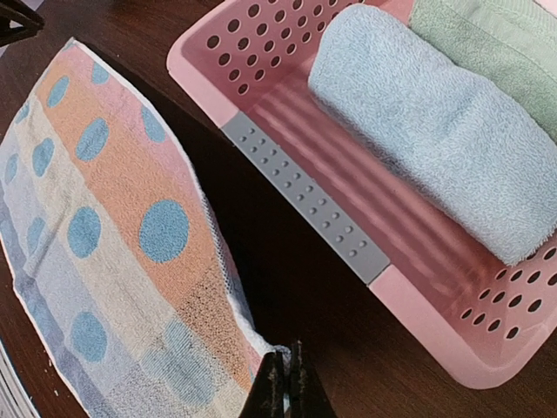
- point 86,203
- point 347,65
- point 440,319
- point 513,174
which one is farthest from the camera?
point 86,203

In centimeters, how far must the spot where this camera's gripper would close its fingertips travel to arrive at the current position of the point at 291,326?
8.0

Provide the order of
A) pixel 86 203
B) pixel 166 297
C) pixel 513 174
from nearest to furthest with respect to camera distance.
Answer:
pixel 513 174
pixel 166 297
pixel 86 203

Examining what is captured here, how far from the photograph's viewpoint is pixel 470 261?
0.153 metres

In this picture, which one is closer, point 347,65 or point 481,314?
point 481,314

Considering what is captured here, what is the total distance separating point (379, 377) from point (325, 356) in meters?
0.036

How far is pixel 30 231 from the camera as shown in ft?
0.780

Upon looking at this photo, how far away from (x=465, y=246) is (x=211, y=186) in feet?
0.563

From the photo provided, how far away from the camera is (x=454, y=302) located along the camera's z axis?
0.493ft

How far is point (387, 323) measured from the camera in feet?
0.521

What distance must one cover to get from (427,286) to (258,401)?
0.433 ft

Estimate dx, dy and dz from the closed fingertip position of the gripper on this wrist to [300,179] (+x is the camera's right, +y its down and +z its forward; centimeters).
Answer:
(0.4, -6.4, 0.8)

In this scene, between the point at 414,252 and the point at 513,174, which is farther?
the point at 414,252

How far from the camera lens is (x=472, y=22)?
4.81 inches

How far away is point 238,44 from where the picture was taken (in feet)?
0.504

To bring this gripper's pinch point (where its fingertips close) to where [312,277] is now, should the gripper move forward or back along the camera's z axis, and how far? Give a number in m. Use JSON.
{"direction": "forward", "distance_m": 0.082}

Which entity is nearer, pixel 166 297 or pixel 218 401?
pixel 218 401

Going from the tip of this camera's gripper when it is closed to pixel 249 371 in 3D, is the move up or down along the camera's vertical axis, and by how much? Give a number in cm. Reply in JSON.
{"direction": "down", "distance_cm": 4.7}

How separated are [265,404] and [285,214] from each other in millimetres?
132

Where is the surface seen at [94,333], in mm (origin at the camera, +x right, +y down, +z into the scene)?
(-157, 106, 196)

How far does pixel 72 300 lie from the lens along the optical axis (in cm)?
20.8

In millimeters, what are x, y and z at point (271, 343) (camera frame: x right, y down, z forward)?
(-7, 85, 171)

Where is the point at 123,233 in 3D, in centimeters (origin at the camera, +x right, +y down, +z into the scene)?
(-12.4, 2.1, 20.7)

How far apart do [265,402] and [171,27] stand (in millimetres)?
321

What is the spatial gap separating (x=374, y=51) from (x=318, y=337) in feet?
0.539

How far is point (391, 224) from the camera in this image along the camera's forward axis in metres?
0.170

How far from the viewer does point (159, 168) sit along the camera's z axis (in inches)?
8.28
